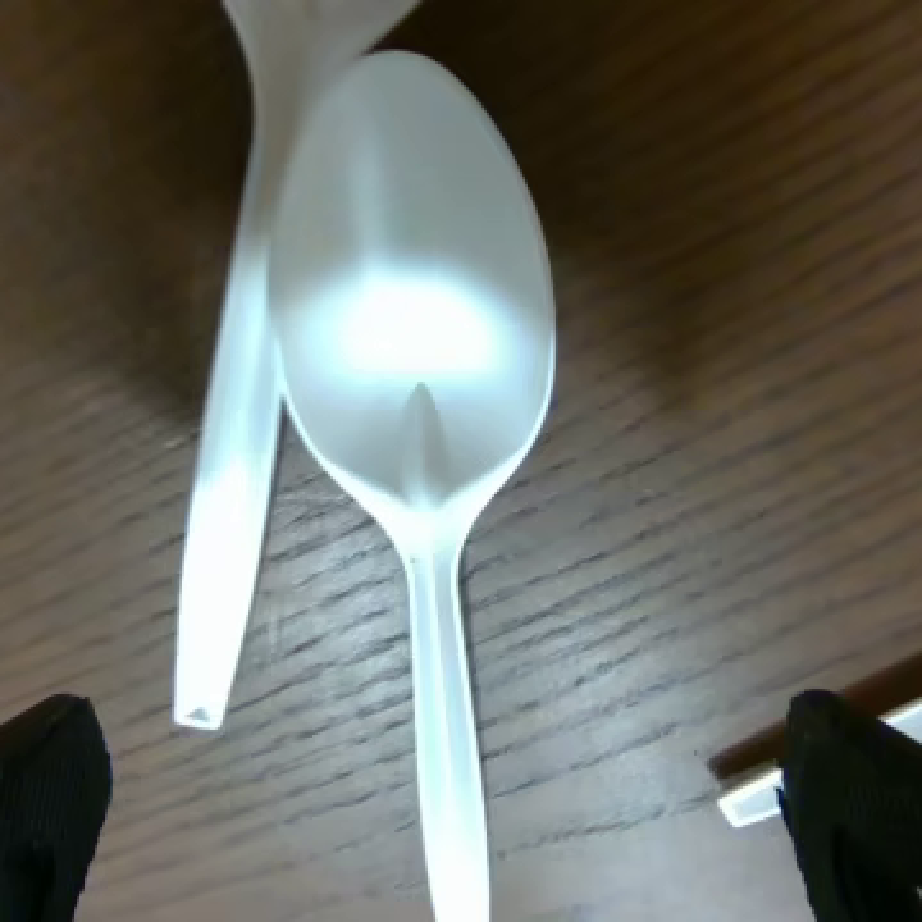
remaining stroke from the jaw tips to the white spoon handle seen at (444, 713) (mm) = 42
sideways offset of the white utensil seen at (308, 62) from fingertips (mm) = 16 left
the white utensil seen at (308, 62) up/down from approach axis (gripper frame) (mm) = 73 up
the white utensil seen at (308, 62) along-axis distance ahead of gripper (mm) = 48
the white spoon handle seen at (444, 713) side-to-side offset from the gripper axis (mm) = 3 right
